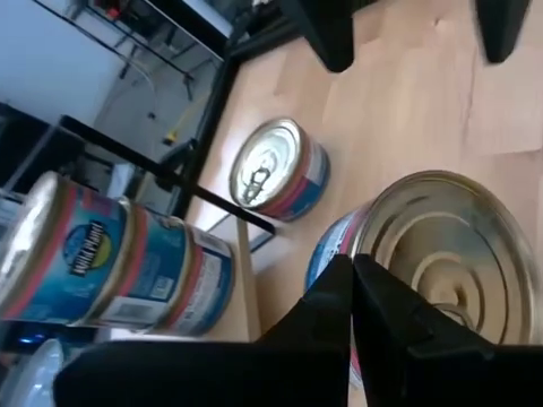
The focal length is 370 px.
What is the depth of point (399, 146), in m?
0.276
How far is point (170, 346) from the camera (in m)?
0.035
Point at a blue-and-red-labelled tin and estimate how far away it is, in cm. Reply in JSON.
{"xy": [282, 165], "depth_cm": 29.4}
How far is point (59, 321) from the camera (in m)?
0.203
